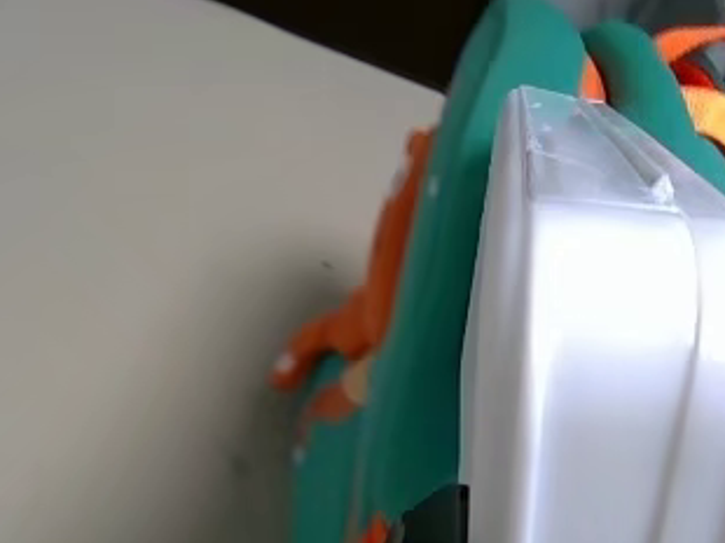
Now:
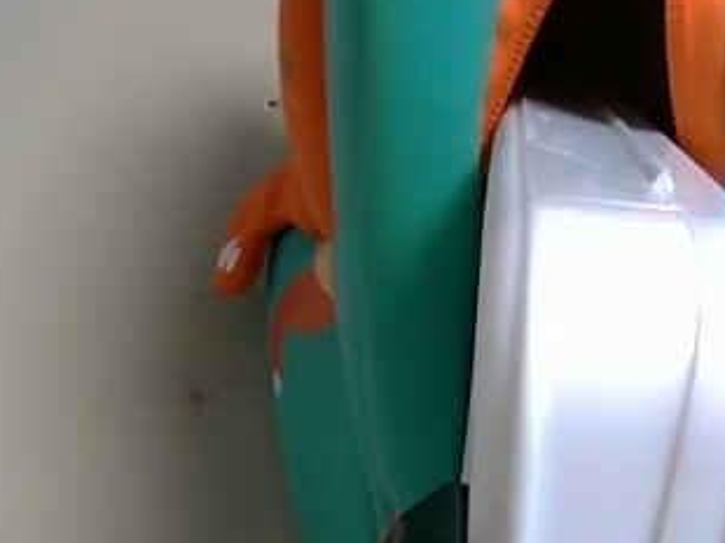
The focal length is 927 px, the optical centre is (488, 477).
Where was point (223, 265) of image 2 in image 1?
[278, 368]
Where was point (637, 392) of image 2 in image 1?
moved
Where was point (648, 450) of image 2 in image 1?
moved
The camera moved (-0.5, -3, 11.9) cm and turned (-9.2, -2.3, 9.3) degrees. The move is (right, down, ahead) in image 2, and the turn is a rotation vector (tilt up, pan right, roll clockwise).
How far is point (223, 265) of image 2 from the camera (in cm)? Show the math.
Match in image 1: (278, 368)
Lens distortion: small
With the camera's turn undone = (278, 368) rotated by (9.2, 2.3, -9.3) degrees = (284, 249)
Shift in x = 284 - 223 = 61 px
Pixels from centre = 284 - 488 = -204 px
Depth = (focal length · move right - pixels from centre · move ahead) / shift = (927 · (-0.5) - (-204) · 11.9) / 61 = (-463.5 - (-2427.6)) / 61 = 1964.1 / 61 = 32.2 cm
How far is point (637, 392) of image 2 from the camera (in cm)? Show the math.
Match in image 1: it moved, so can't triangulate
Depth ≈ 8.1 cm
